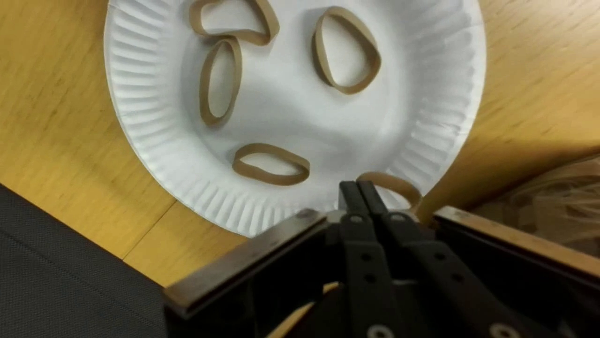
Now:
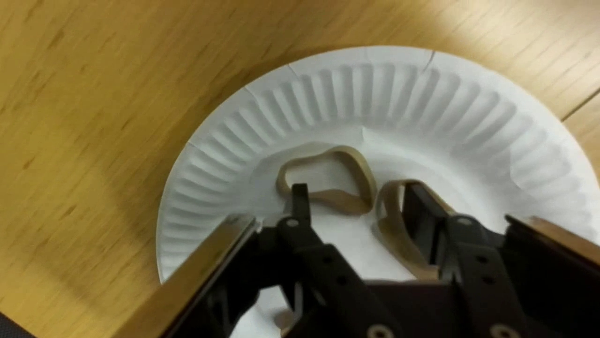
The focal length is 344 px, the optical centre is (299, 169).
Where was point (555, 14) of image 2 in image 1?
out of view
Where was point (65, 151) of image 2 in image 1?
out of view
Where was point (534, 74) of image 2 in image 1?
out of view
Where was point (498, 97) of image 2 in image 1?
out of view
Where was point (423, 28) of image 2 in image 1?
out of view
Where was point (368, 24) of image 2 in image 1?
out of view
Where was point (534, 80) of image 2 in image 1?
out of view
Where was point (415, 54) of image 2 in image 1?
out of view
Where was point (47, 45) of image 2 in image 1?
out of view
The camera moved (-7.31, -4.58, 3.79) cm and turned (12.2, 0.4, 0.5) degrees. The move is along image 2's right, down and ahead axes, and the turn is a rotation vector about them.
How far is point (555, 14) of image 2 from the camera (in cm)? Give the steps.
Match in image 1: out of view, so can't triangulate
Depth by eye ≈ 14.6 cm
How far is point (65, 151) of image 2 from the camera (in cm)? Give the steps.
Match in image 1: out of view, so can't triangulate
Depth by eye ≈ 19.5 cm
